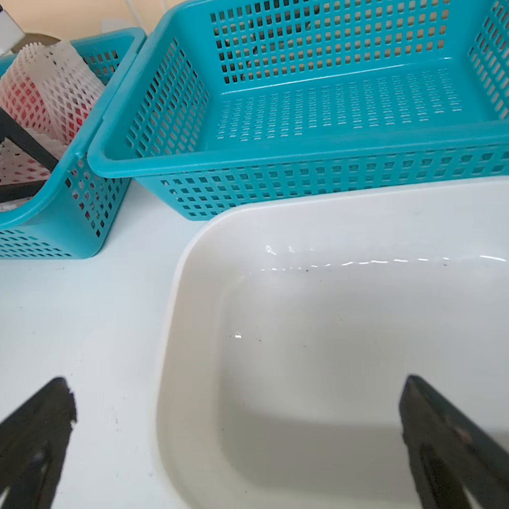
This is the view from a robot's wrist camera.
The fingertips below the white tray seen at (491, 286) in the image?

Yes.

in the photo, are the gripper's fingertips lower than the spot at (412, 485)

No.

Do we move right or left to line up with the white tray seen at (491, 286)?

Should be right.

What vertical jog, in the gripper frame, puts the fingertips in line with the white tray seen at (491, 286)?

It's 5.0 centimetres down in the gripper's frame.

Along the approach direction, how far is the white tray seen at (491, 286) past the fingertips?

11.2 centimetres.

